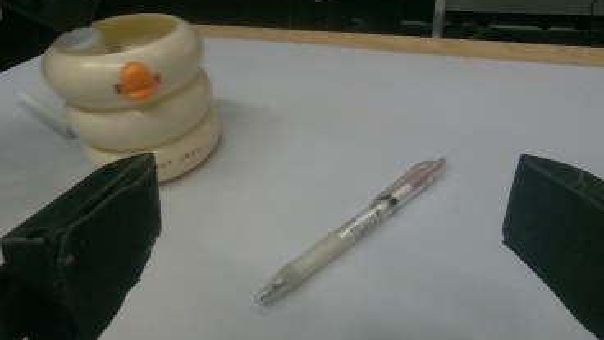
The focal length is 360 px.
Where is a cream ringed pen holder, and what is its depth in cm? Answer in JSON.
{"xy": [125, 73], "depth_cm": 20.8}
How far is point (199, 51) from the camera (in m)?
0.251
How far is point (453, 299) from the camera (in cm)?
17.0
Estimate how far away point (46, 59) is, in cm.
22.3
